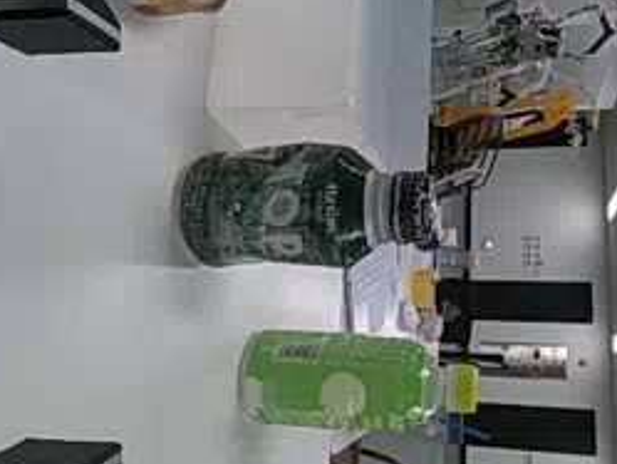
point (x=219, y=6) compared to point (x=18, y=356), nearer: Point (x=18, y=356).
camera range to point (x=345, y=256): 27.9cm.
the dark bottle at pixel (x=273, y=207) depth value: 27.7cm.
